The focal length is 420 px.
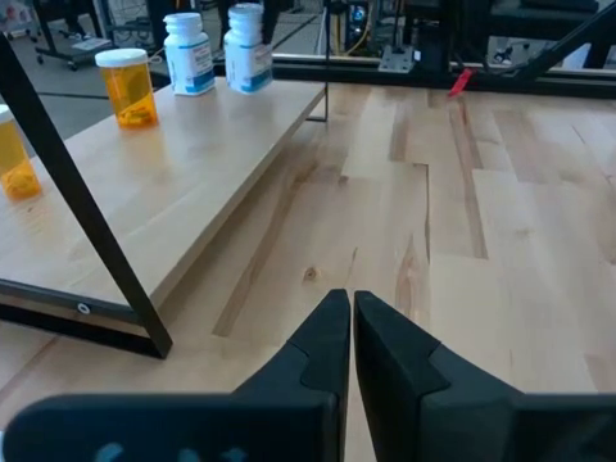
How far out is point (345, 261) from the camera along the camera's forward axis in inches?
14.37

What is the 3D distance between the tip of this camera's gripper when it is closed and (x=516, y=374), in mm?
226

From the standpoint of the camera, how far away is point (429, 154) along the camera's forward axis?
531 millimetres

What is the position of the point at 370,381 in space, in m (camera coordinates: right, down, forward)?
(0.013, 0.031, 0.084)

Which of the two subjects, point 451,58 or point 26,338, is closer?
point 26,338

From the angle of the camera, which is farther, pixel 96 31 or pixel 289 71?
pixel 96 31

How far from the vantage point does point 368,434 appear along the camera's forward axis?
25.2 cm

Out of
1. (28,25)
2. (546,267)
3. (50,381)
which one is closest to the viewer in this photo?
(50,381)

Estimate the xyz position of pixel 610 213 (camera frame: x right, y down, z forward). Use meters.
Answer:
(0.303, -0.017, 0.409)

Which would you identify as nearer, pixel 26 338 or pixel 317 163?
pixel 26 338

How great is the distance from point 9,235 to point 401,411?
0.34m

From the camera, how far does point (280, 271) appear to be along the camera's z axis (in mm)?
358

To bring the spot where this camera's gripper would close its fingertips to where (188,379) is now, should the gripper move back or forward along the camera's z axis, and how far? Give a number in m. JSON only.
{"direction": "forward", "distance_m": 0.172}

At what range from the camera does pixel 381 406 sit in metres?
0.08

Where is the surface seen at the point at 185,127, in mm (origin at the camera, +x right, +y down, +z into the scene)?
(-138, -117, 471)

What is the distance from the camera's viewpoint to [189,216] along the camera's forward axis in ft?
1.11

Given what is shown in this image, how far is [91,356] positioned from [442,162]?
1.384ft

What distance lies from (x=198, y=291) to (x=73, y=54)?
3701 mm

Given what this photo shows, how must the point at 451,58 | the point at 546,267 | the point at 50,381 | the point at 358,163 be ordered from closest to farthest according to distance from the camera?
1. the point at 50,381
2. the point at 546,267
3. the point at 358,163
4. the point at 451,58

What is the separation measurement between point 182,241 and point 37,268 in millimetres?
96

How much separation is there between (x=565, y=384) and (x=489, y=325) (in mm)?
60

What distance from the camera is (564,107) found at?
672 millimetres

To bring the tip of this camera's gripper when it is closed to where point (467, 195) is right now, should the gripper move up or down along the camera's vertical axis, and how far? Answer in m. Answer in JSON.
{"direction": "up", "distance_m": 0.057}

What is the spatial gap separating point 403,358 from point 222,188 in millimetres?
320

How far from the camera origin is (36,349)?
295 mm

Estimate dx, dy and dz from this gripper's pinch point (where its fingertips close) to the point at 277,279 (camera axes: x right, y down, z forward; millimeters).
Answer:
(-37, 21, 242)

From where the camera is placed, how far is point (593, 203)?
1.400 feet
